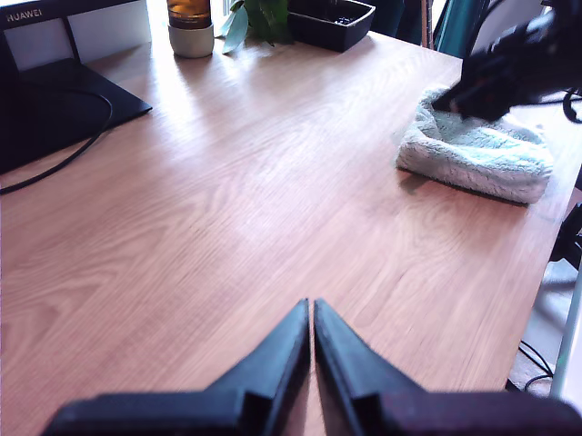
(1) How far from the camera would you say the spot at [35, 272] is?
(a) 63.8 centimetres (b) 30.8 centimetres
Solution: (b) 30.8 centimetres
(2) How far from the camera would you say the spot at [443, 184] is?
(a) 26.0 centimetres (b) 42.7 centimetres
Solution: (b) 42.7 centimetres
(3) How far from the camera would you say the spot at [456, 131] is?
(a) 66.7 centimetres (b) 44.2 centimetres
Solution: (b) 44.2 centimetres
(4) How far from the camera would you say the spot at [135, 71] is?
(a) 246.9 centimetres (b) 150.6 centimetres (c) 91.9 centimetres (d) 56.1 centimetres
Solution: (d) 56.1 centimetres
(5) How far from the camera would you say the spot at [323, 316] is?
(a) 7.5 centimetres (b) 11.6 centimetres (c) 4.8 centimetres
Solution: (b) 11.6 centimetres
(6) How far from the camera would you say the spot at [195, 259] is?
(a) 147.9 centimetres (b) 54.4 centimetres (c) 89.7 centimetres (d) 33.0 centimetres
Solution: (d) 33.0 centimetres
